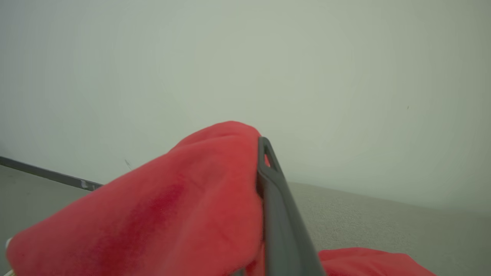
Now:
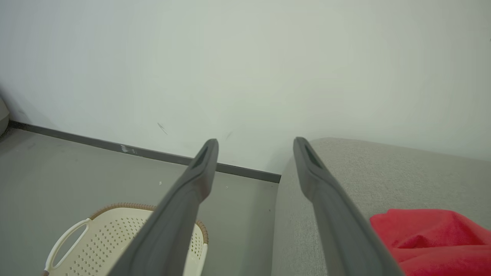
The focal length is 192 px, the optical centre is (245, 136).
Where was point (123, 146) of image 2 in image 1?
[83, 182]
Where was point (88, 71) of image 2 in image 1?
[62, 105]
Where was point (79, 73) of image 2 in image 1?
[52, 105]
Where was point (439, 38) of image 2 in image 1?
[367, 106]
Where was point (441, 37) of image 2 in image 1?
[369, 105]
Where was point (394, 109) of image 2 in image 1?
[339, 159]
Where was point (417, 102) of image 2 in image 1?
[357, 154]
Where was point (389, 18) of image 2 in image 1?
[328, 89]
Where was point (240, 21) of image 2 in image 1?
[212, 79]
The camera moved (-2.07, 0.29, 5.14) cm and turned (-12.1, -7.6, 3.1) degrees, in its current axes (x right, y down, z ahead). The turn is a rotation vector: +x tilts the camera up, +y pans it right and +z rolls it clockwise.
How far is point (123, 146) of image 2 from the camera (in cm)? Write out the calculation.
In image 1: (83, 182)
Lens distortion: small
With the camera's turn undone = (83, 182) rotated by (12.1, 7.6, -3.1) degrees = (128, 145)
Parallax in x = 128 − 123 = 5 px, too small to triangulate
Depth ≈ 77.8 cm
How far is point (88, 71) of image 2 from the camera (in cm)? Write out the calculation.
In image 1: (62, 105)
Lens distortion: too large to triangulate
Depth ≈ 60.2 cm
